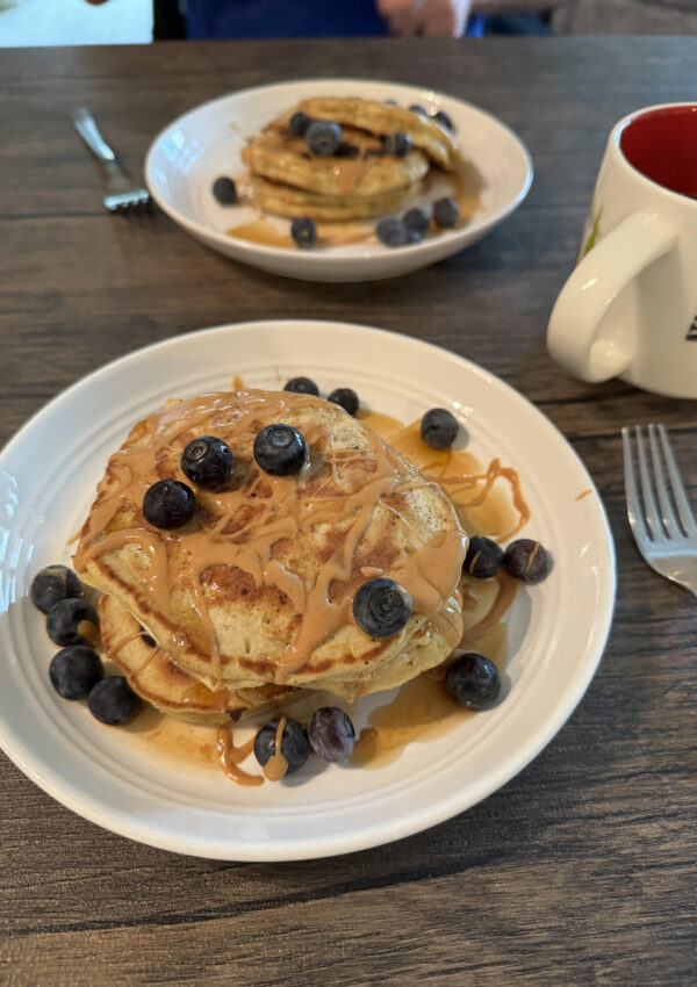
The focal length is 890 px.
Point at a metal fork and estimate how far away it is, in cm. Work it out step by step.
Pixel: (113, 168)
Opposite edges: (77, 109), (137, 211)
Span in pixels = sqrt((137 - 77)^2 + (211 - 109)^2) = 118 px
True span ≈ 6.8 cm
Depth = focal length * true span / span in pixels = 890 * 6.8 / 118 = 51.3 cm
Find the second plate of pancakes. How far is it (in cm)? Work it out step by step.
Pixel: (299, 194)
Opposite edges: (145, 177), (532, 173)
Span in pixels = sqrt((532 - 145)^2 + (177 - 173)^2) = 387 px
True span ≈ 21.1 cm
Depth = focal length * true span / span in pixels = 890 * 21.1 / 387 = 48.5 cm
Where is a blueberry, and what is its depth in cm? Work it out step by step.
Pixel: (381, 607)
Opposite edges: (380, 636), (383, 578)
Span in pixels = sqrt((383 - 380)^2 + (636 - 578)^2) = 58 px
True span ≈ 1.8 cm
Depth = focal length * true span / span in pixels = 890 * 1.8 / 58 = 27.6 cm
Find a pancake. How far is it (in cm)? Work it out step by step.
Pixel: (277, 550)
Opposite edges: (92, 505), (458, 592)
Span in pixels = sqrt((458 - 92)^2 + (592 - 505)^2) = 376 px
True span ≈ 12.2 cm
Depth = focal length * true span / span in pixels = 890 * 12.2 / 376 = 28.9 cm
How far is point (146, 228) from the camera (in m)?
0.483
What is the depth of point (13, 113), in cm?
56.7
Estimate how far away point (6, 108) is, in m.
0.571
